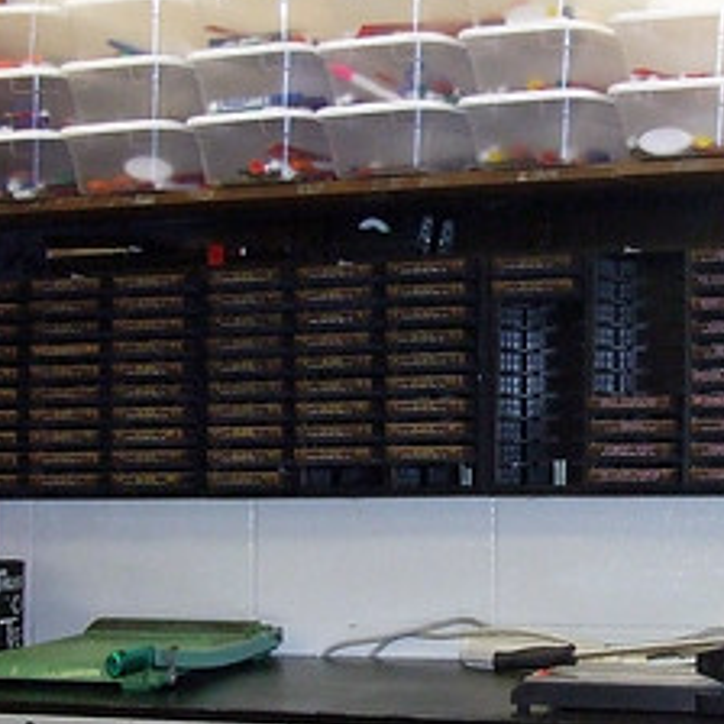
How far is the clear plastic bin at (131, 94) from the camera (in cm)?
263.9
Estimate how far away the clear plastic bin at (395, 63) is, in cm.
253.5
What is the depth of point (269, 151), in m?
2.59
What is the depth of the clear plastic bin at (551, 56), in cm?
245.3
